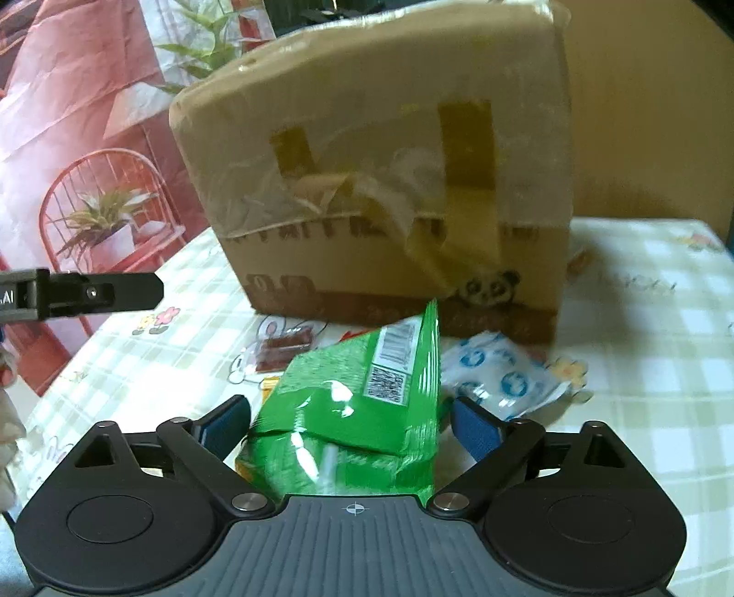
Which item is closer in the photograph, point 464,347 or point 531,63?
point 531,63

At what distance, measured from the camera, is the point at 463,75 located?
0.435 ft

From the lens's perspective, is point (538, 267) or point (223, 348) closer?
point (538, 267)

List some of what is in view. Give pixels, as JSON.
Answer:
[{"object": "green bag", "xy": [358, 404]}, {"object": "red printed backdrop", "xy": [69, 115]}]

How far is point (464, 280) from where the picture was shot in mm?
222

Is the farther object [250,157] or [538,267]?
[250,157]

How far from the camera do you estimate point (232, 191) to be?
25.1 centimetres

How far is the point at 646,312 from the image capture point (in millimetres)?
217

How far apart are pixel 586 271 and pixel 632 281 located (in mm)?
51

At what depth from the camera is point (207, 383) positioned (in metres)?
0.294

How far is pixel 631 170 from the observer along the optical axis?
36.8 cm

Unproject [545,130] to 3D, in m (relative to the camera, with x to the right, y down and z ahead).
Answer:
(0.097, -0.097, 0.135)

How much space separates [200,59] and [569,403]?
1143mm

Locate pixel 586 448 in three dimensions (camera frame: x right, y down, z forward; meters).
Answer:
(0.058, 0.032, 0.067)

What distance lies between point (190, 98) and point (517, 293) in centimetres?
27.9

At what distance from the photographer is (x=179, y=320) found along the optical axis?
0.397 metres

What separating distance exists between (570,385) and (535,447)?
6.18 inches

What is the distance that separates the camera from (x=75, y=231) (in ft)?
2.262
